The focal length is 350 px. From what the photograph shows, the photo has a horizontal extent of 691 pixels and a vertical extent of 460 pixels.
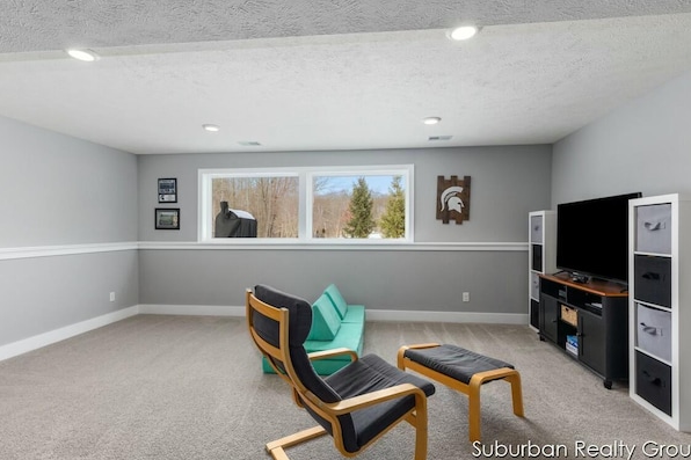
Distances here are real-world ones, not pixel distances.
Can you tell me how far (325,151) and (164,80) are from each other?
2.45m

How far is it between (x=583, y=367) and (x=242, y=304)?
3.97 metres

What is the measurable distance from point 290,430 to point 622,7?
105 inches

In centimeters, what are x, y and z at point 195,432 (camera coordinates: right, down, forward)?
(-91, 123, 215)

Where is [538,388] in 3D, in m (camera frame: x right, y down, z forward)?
(1.48, 1.22, 2.68)

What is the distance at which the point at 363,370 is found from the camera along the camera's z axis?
214 cm

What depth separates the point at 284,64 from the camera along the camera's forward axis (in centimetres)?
227

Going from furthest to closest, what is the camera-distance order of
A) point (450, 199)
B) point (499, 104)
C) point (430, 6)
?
1. point (450, 199)
2. point (499, 104)
3. point (430, 6)

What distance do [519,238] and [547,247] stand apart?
25.8 inches

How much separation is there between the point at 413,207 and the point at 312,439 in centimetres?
319

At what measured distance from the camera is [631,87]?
2615mm

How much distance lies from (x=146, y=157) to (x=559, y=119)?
523 centimetres

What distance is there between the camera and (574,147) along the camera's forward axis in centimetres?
383

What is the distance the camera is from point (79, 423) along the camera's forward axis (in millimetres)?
2256

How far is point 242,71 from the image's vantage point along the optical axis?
7.83 ft

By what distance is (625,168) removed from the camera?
3.00 m

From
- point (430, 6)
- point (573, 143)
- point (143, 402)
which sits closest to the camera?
point (430, 6)

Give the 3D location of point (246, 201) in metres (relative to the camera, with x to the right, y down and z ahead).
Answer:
(-1.44, -0.42, 5.11)

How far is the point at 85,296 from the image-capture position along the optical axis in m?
4.22

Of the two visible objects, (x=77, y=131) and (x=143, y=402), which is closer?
(x=143, y=402)

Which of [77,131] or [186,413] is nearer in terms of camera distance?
[186,413]

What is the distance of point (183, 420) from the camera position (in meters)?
2.29

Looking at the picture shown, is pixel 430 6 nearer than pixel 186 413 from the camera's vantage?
Yes
